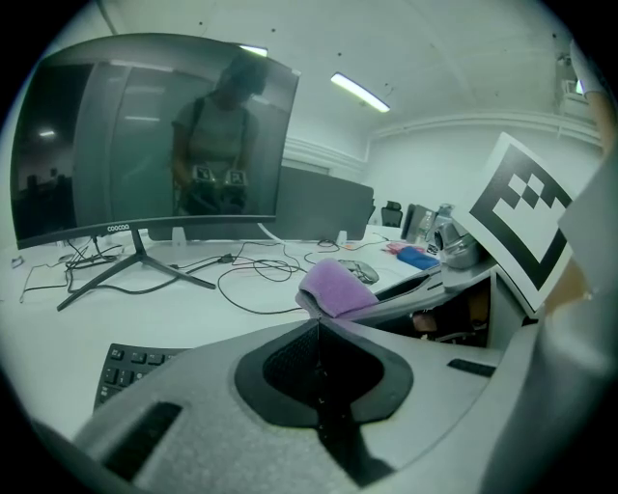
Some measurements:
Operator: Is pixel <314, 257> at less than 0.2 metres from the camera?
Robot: nope
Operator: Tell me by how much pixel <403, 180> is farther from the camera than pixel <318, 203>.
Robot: 2.16 metres
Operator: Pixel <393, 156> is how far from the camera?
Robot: 2.76 metres
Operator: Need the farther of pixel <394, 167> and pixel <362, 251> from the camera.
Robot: pixel <394, 167>
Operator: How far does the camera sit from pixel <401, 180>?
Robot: 2.70 metres
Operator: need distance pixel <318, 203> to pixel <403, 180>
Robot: 3.11 metres
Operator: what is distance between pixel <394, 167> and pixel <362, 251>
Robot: 3.27 metres
